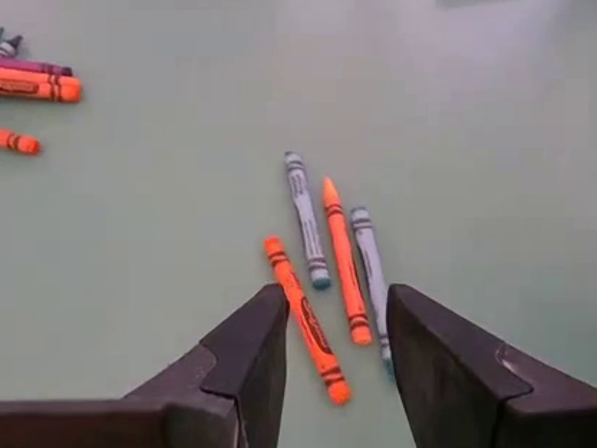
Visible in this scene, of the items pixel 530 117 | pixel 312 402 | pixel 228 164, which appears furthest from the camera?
pixel 530 117

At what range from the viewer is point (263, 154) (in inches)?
10.69

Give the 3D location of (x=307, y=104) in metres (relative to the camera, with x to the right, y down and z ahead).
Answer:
(0.006, -0.077, 0.299)

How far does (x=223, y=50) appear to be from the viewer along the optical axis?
0.321 meters

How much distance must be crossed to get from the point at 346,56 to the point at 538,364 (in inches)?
11.74

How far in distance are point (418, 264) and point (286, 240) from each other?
6.9cm

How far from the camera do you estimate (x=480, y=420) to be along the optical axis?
6.3 centimetres

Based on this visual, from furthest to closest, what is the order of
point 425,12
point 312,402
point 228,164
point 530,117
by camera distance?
point 425,12 > point 530,117 > point 228,164 > point 312,402

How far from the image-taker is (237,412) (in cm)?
5.7

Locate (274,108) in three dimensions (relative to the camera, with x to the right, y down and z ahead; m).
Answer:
(-0.015, -0.073, 0.294)

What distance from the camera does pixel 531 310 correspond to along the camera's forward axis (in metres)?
0.231

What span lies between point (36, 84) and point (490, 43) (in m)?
0.319

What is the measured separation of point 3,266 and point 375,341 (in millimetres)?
177

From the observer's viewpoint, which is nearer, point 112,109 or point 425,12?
point 112,109

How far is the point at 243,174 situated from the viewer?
0.261m

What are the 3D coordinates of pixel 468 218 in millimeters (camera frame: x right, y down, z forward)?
(95, -3, 259)

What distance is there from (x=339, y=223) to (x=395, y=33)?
19.0cm

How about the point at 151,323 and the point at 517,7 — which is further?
the point at 517,7

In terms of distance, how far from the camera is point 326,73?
318 millimetres

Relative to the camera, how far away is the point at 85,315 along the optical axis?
0.677ft

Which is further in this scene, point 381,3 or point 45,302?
point 381,3

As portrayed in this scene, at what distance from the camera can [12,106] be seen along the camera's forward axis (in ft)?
0.890

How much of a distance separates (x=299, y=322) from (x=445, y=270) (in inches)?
3.25
